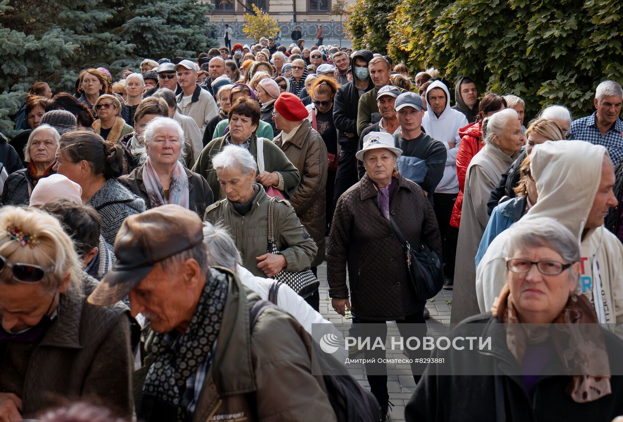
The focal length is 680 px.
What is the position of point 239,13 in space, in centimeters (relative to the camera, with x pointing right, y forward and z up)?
(-576, 5459, 1584)

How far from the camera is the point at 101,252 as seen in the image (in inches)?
130

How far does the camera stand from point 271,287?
10.4 feet

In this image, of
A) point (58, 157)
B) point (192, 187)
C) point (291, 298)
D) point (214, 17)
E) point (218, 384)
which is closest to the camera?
point (218, 384)

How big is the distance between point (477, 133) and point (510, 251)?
436cm

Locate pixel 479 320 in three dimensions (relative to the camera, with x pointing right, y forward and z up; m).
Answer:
(0.65, 2.64, -0.43)

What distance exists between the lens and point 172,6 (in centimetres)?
1678

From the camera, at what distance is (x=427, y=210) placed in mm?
5070

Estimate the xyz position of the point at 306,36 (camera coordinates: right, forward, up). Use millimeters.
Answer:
(-369, 49094, 12574)

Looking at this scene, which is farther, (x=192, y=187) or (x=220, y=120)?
(x=220, y=120)

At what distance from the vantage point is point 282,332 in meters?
2.23

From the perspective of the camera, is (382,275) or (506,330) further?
(382,275)

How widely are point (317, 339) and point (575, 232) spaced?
1.31 metres

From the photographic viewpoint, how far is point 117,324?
2594mm

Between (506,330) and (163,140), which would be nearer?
(506,330)

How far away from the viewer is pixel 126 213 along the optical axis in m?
4.23

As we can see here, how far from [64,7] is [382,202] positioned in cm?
1007

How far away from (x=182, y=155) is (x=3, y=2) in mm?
5875

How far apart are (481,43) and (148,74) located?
17.8ft

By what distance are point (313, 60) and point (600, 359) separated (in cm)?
1638

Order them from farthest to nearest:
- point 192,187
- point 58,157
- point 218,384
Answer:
point 192,187 → point 58,157 → point 218,384

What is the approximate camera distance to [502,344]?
250cm

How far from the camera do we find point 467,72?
389 inches
